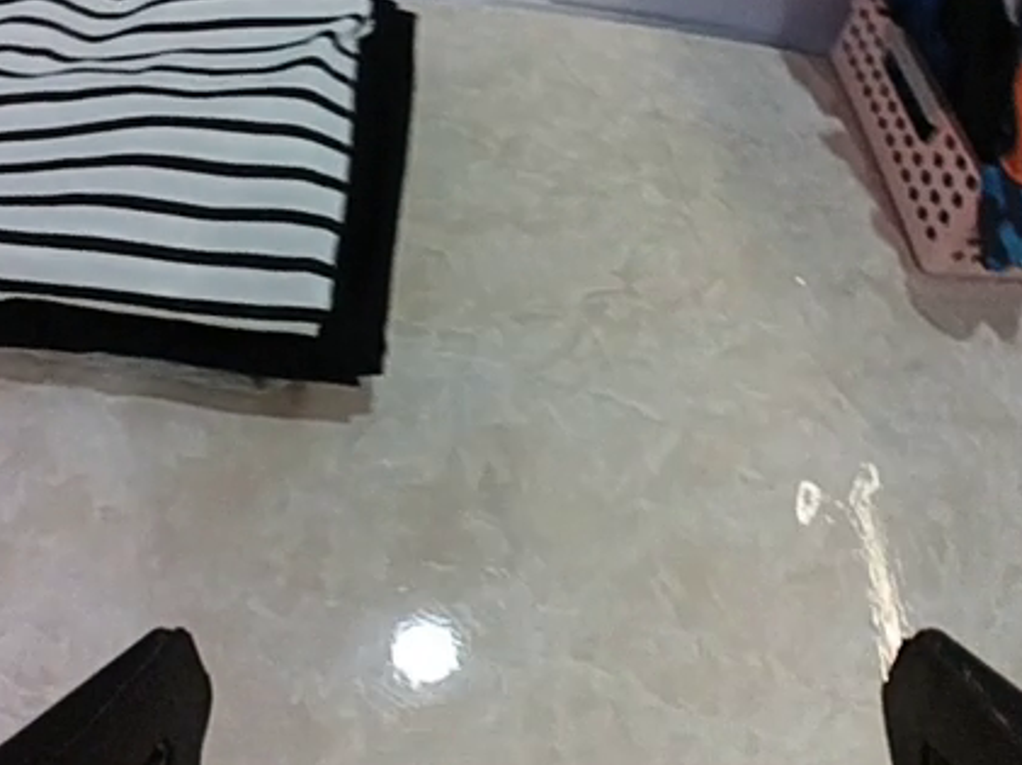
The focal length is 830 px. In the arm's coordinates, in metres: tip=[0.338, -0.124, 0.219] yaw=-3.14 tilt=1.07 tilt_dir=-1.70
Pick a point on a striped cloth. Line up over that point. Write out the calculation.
Striped cloth: at (108, 132)
Going straight down, the gripper lands at: (405, 747)
Error right in the image ≈ -0.146 m
Error up in the image ≈ 0.202 m
Image right, in the arm's axes = (cos(yaw), sin(yaw)) = (cos(-3.14), sin(-3.14)) = (-1.000, -0.002)
Image up, in the arm's axes = (-sin(yaw), cos(yaw)) = (0.002, -1.000)
Move = error right · image right + error up · image up = -0.146 · (-1.000, -0.002) + 0.202 · (0.002, -1.000) = (0.146, -0.202) m
Goal = tip + move = (0.338, -0.124) + (0.146, -0.202) = (0.484, -0.326) m
Distance to move = √(0.146² + (-0.202)²) = 0.249 m
Already lined up (within 0.02 m)? 0.249 ≥ 0.02, so no
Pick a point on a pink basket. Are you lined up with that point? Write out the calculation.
Pink basket: at (928, 168)
Going straight down, the gripper lands at: (405, 747)
Error right in the image ≈ 0.270 m
Error up in the image ≈ 0.297 m
Image right, in the arm's axes = (cos(yaw), sin(yaw)) = (cos(-3.14), sin(-3.14)) = (-1.000, -0.002)
Image up, in the arm's axes = (-sin(yaw), cos(yaw)) = (0.002, -1.000)
Move = error right · image right + error up · image up = 0.270 · (-1.000, -0.002) + 0.297 · (0.002, -1.000) = (-0.269, -0.298) m
Goal = tip + move = (0.338, -0.124) + (-0.269, -0.298) = (0.069, -0.422) m
Distance to move = √((-0.269)² + (-0.298)²) = 0.401 m
Lined up (within 0.02 m)? 0.401 ≥ 0.02, so no
